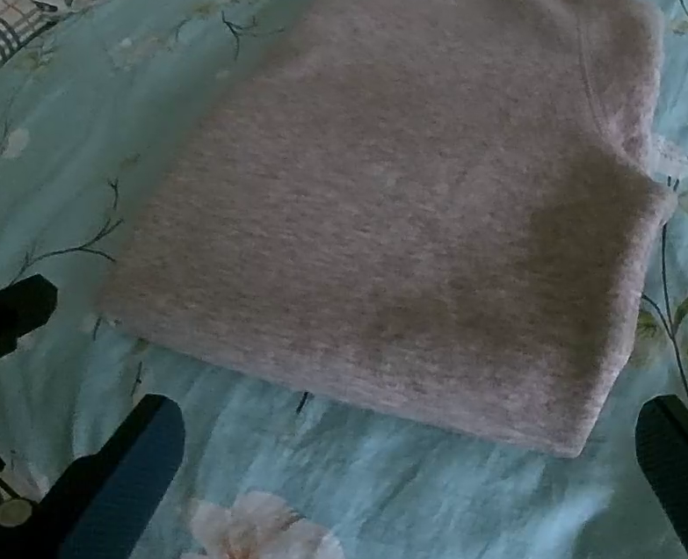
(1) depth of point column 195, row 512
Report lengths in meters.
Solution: The depth is 0.20 meters.
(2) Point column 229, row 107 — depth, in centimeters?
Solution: 27 centimeters from the camera.
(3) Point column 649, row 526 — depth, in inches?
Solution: The camera is 6 inches from point column 649, row 526.
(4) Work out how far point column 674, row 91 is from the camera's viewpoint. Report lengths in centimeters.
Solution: Somewhere near 28 centimeters.
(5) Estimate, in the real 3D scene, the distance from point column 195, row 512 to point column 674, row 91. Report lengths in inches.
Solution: Estimated: 14 inches.
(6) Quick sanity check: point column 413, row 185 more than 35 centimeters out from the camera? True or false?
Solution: False
